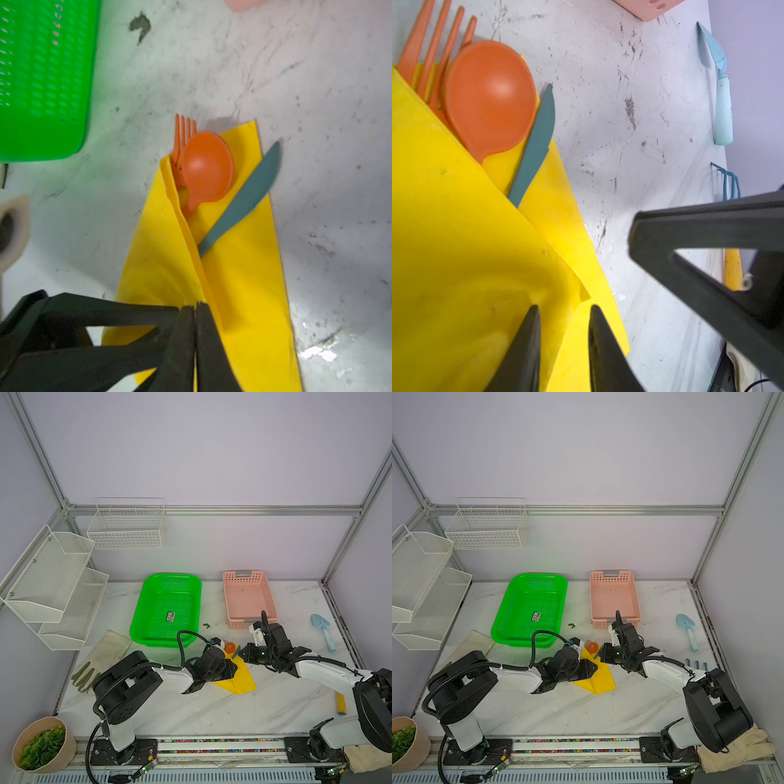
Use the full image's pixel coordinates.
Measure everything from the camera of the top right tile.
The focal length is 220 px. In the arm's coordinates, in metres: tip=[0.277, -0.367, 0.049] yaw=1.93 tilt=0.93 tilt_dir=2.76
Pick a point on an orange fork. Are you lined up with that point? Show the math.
Orange fork: pixel (436, 41)
Going straight down, the gripper lands at: (552, 315)
Gap right in the image: about -0.052 m
Gap up in the image: about 0.111 m
Image right, in the arm's axes = (cos(yaw), sin(yaw)) = (cos(1.93), sin(1.93)) = (-0.352, 0.936)
Image up, in the arm's axes = (-sin(yaw), cos(yaw)) = (-0.936, -0.352)
Move = gap right * image right + gap up * image up = -0.052 * (-0.352, 0.936) + 0.111 * (-0.936, -0.352) = (-0.086, -0.088) m
Target = tip + move = (0.277, -0.367) + (-0.086, -0.088) = (0.191, -0.455) m
Distance to move = sqrt((-0.086)^2 + (-0.088)^2) = 0.123 m
Lined up (within 0.02 m)? 0.123 >= 0.02, so no
